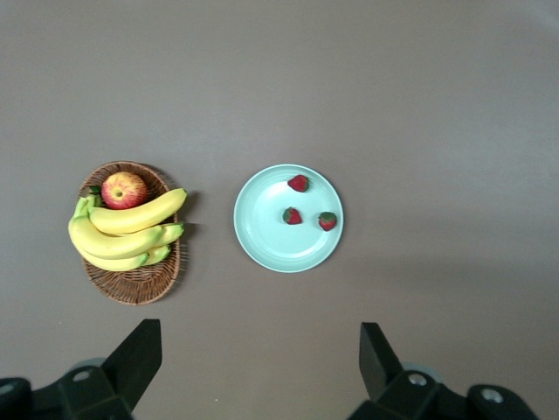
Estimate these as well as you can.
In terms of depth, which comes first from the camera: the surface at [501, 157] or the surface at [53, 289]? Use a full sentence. Comparing how far the surface at [501, 157] and the surface at [53, 289] are from the camera, the nearer is the surface at [501, 157].
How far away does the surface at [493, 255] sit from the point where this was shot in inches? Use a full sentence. The camera is separated from the surface at [493, 255] by 24.0 inches.
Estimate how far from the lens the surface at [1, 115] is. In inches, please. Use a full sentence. In camera coordinates, the surface at [1, 115] has a depth of 26.8 inches.
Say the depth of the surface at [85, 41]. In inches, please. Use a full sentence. The surface at [85, 41] has a depth from the camera of 25.4 inches.
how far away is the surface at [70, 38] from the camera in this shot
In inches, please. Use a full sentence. The estimated depth of the surface at [70, 38] from the camera is 25.5 inches.
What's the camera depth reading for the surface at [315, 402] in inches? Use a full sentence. The surface at [315, 402] is at a depth of 26.7 inches.
